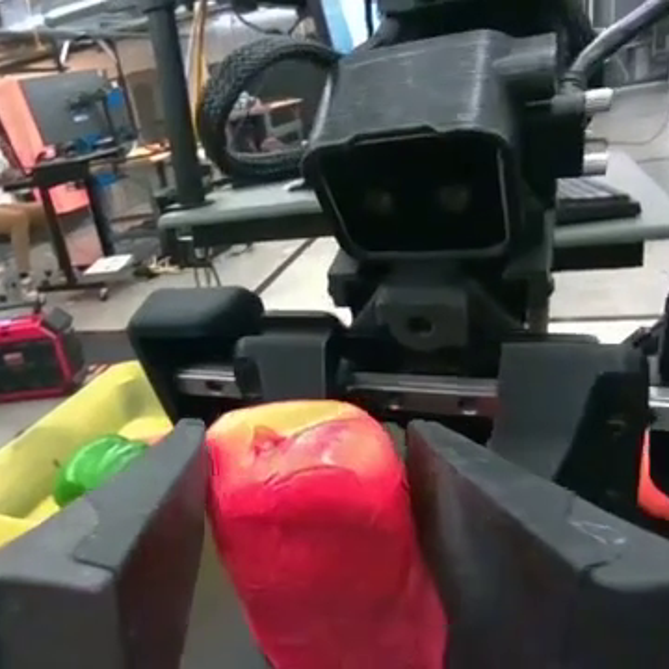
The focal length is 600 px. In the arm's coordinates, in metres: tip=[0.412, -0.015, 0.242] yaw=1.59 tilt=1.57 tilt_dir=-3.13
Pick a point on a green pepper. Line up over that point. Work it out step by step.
Green pepper: at (106, 454)
Where the gripper would land: (309, 445)
Error right in the image ~ -0.154 m
Error up in the image ~ 0.324 m
Image right, in the arm's axes = (cos(yaw), sin(yaw)) = (cos(1.59), sin(1.59)) = (-0.019, 1.000)
Image up, in the arm's axes = (-sin(yaw), cos(yaw)) = (-1.000, -0.019)
Move = error right * image right + error up * image up = -0.154 * (-0.019, 1.000) + 0.324 * (-1.000, -0.019) = (-0.321, -0.160) m
New position = tip + move = (0.412, -0.015) + (-0.321, -0.160) = (0.091, -0.175) m
Length of the move = sqrt((-0.321)**2 + (-0.160)**2) = 0.359 m
Already lined up (within 0.02 m)? 0.359 >= 0.02, so no
